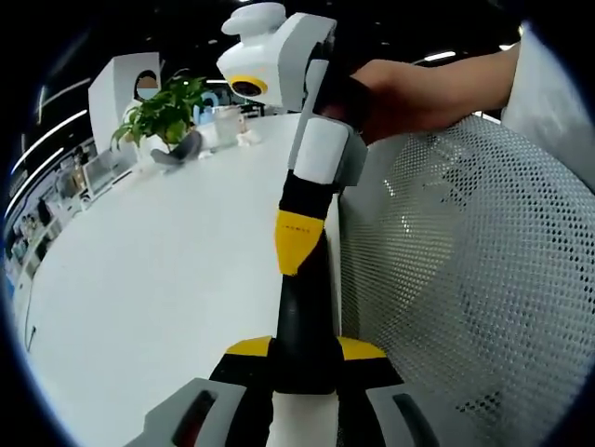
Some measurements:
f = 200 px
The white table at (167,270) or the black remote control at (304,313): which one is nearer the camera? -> The black remote control
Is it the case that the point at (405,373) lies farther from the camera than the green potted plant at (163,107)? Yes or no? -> No
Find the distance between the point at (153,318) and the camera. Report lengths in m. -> Roughly 0.129 meters
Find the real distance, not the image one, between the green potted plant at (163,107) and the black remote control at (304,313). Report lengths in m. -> Roughly 0.653 meters
